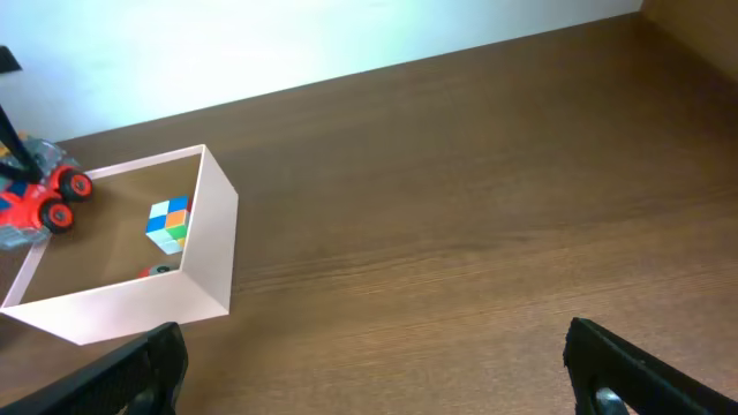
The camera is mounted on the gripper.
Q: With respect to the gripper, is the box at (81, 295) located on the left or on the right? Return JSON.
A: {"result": "left"}
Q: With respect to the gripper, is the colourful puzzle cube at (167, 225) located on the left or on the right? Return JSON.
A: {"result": "left"}
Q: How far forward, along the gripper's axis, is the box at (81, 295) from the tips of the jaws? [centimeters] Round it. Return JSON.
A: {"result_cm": 21}
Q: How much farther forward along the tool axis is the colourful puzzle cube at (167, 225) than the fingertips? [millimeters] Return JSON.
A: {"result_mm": 337}
